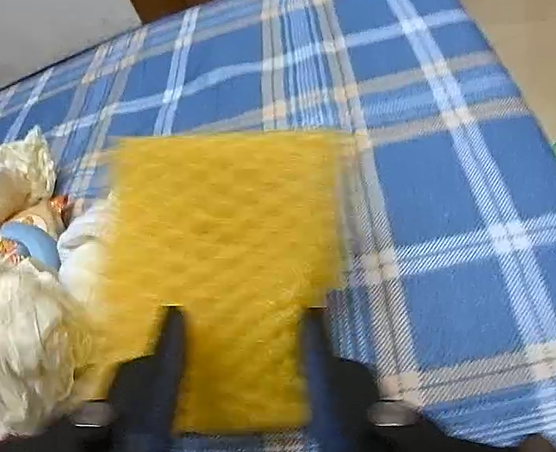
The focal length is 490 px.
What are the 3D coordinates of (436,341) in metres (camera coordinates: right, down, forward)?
(0.050, 0.037, 0.147)

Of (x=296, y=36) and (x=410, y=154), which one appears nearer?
(x=410, y=154)

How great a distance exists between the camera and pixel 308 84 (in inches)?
9.84

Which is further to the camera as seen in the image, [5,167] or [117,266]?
[5,167]

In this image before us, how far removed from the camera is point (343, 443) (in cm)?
7.7

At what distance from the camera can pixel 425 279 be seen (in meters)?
0.161

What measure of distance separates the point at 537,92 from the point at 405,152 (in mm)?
964

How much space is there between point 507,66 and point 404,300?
3.612ft

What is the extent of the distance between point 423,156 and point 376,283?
61mm

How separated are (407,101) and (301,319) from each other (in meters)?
0.135

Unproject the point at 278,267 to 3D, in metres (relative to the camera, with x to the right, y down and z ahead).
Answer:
(0.000, 0.012, 0.140)

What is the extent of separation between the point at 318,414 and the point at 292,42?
0.242 metres

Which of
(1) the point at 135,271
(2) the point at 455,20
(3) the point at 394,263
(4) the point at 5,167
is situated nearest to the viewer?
(1) the point at 135,271

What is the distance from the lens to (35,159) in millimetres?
247

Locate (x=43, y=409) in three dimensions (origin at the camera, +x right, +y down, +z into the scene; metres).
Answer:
(-0.069, 0.056, 0.127)

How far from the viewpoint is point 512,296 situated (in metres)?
0.146

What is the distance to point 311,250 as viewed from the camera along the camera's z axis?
0.466 ft

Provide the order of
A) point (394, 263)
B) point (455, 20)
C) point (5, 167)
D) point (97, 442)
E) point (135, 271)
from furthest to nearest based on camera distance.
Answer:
point (455, 20) → point (5, 167) → point (394, 263) → point (135, 271) → point (97, 442)

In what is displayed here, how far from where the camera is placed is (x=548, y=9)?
1134mm

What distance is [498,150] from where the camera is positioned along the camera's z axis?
183 millimetres

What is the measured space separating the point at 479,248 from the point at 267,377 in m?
0.085

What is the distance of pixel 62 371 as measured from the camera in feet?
0.425
